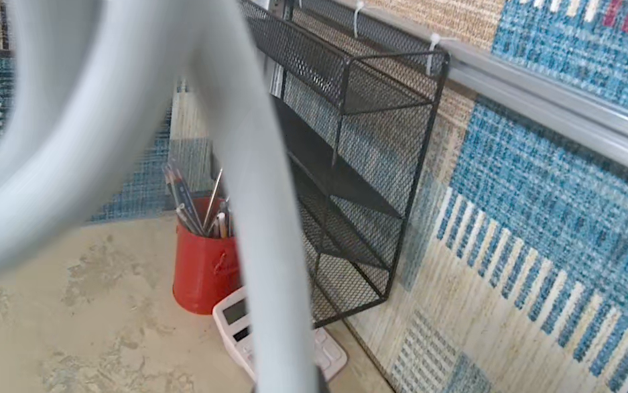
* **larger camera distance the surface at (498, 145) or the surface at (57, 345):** the surface at (57, 345)
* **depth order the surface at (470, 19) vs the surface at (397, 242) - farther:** the surface at (397, 242)
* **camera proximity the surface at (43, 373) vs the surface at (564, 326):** the surface at (564, 326)
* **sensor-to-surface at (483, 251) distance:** 19.3 in
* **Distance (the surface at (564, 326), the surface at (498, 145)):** 6.3 in
